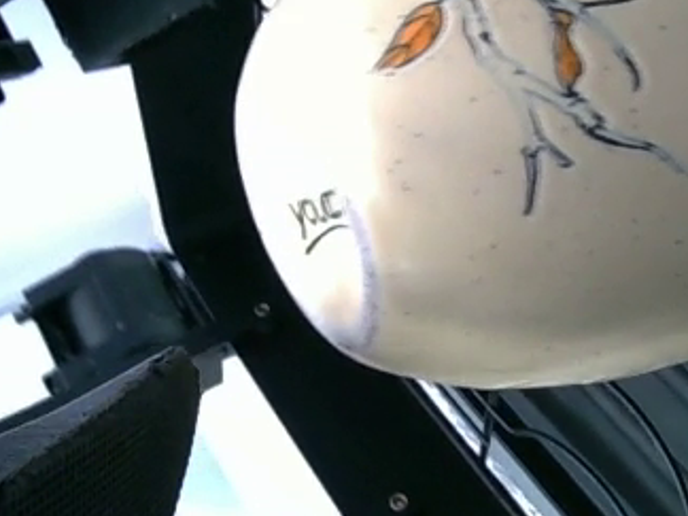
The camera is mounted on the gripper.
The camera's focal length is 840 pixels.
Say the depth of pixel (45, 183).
766 mm, roughly.
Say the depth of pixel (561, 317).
120 mm, roughly.
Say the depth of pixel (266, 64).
139 mm, roughly.
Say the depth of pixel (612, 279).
117 mm, roughly.
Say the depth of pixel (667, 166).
113 mm, roughly.
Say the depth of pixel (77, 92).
723 mm, roughly.
